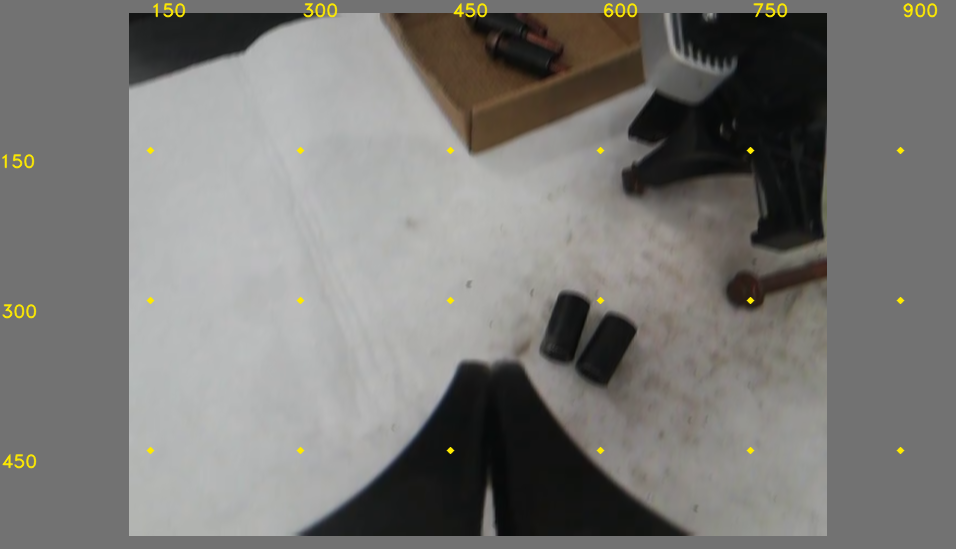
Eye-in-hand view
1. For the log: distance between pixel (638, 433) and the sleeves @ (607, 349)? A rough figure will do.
approx. 0.04 metres
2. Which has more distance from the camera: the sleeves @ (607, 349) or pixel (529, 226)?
pixel (529, 226)
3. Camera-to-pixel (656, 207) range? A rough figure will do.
approx. 0.33 metres
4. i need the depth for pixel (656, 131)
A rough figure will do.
approx. 0.31 metres
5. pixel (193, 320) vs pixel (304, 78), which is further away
pixel (304, 78)
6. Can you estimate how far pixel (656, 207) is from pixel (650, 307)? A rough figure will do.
approx. 0.07 metres
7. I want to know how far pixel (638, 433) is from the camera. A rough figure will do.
approx. 0.26 metres
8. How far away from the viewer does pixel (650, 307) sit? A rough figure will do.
approx. 0.29 metres
